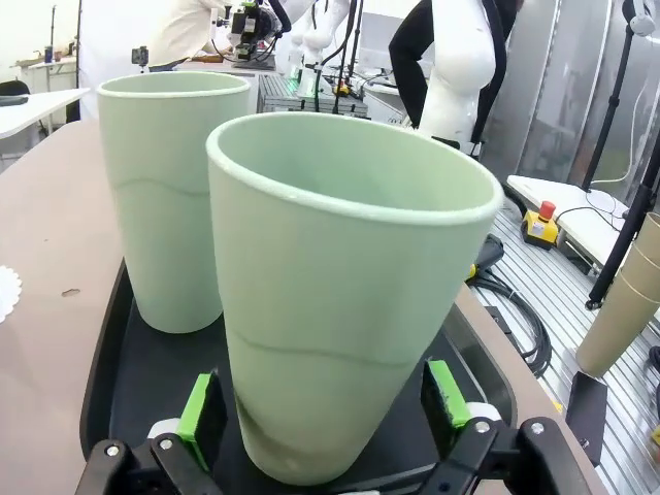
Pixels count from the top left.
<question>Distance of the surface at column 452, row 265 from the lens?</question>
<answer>7.9 cm or so.</answer>
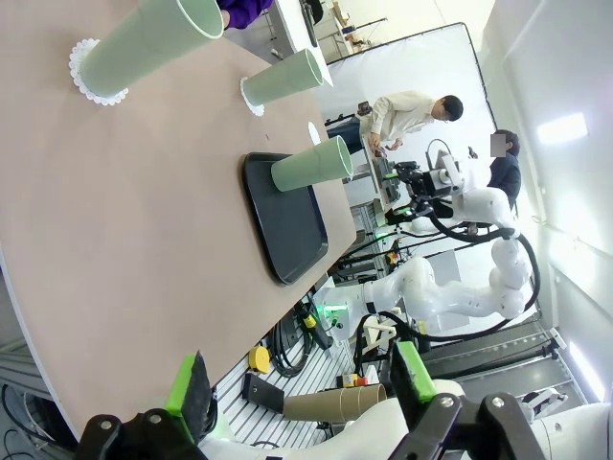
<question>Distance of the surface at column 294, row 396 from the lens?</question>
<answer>82.6 cm or so.</answer>
